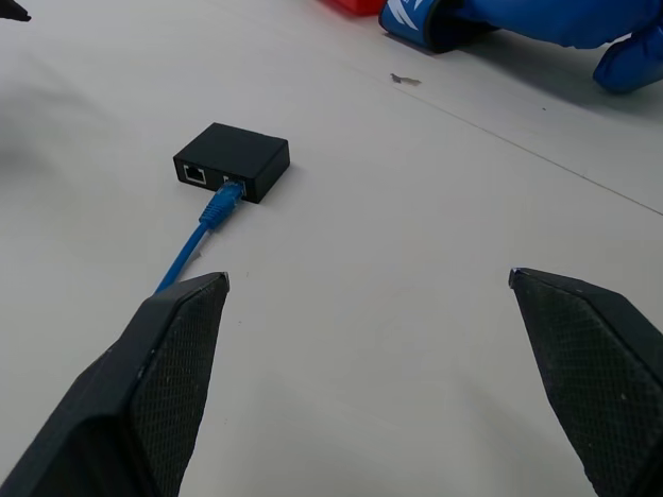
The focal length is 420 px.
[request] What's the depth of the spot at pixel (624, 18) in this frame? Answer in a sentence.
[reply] Its depth is about 30.9 cm.
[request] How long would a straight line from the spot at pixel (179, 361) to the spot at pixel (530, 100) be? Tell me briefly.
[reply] Roughly 36.7 cm.
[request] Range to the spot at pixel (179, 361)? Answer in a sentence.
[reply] I'd say 7.1 cm.
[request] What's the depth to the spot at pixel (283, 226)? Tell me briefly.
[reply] Depth: 22.9 cm.
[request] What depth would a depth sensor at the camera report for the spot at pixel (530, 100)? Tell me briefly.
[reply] About 34.9 cm.
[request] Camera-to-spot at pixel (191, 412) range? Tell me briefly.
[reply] Maybe 7.7 cm.
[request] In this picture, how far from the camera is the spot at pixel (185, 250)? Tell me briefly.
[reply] Somewhere near 20.7 cm.
